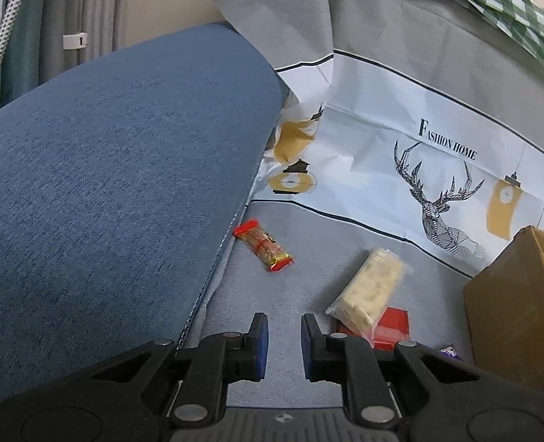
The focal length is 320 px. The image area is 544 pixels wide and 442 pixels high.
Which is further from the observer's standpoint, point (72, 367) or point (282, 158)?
point (282, 158)

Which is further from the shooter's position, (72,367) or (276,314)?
(276,314)

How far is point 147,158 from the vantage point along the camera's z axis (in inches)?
6.17

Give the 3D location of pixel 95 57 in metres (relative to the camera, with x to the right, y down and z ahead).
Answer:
(-0.416, -0.390, 0.591)

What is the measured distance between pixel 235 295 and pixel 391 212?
0.263 m

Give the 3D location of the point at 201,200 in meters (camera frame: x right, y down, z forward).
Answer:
(-0.043, -0.013, 0.190)

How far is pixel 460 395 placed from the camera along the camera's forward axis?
0.057 m

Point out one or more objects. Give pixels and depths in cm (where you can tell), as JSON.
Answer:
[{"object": "deer-print cloth", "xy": [423, 163], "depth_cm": 48.1}, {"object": "pale cracker pack", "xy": [367, 293], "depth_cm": 27.3}, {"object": "cardboard box", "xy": [508, 300], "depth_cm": 26.4}, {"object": "red packet", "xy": [389, 328], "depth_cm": 28.2}, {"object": "purple bar", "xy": [451, 351]}, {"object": "small red-ended candy", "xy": [263, 246], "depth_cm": 32.7}]

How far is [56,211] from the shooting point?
10.7 cm

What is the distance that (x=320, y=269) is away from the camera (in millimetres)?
327

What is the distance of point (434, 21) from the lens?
1.252ft

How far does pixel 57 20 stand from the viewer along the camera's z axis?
0.383 metres

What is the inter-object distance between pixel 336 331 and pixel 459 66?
0.453 metres

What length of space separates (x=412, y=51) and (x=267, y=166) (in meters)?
0.296

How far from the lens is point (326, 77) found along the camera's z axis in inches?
15.29

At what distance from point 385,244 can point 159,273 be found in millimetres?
296

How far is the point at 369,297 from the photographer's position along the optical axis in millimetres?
269

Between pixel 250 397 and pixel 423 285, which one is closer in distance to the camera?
pixel 250 397
